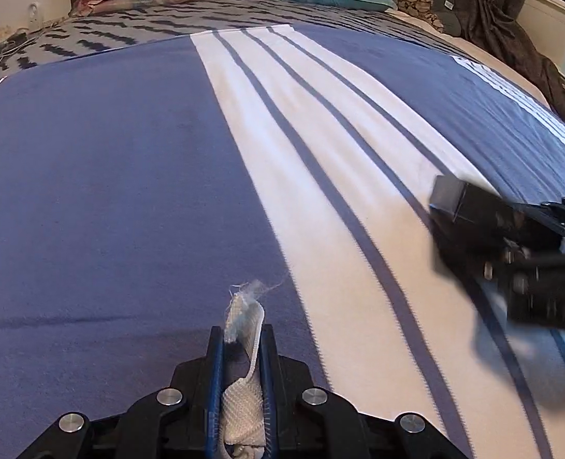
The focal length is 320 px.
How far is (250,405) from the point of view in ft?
0.297

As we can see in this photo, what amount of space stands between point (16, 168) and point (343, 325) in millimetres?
268

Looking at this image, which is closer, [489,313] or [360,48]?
[489,313]

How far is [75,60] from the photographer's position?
411 mm

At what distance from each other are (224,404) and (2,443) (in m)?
0.104

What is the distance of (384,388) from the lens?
116 millimetres

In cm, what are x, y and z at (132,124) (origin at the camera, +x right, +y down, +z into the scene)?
(-12.4, -9.3, 24.1)

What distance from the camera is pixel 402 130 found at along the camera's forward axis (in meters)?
0.270

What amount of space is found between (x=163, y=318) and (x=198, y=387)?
5.5 centimetres

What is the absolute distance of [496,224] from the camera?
0.142 metres

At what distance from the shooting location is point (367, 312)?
0.463 ft

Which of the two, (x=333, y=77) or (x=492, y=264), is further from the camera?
(x=333, y=77)

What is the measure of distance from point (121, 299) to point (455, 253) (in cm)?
17.7

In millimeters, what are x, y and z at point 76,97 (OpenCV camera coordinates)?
(-228, -159, 287)

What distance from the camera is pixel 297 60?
387 millimetres

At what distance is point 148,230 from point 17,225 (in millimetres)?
96

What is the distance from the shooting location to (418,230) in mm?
183

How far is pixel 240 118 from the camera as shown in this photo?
256mm

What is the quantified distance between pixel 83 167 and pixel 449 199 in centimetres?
24.4

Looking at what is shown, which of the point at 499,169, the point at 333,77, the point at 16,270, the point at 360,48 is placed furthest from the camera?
the point at 360,48

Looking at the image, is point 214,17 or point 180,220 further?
point 214,17

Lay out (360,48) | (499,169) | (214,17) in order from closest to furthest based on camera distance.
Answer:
(499,169) < (360,48) < (214,17)

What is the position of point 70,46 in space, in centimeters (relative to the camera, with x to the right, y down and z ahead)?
(-47.0, -44.5, 52.9)
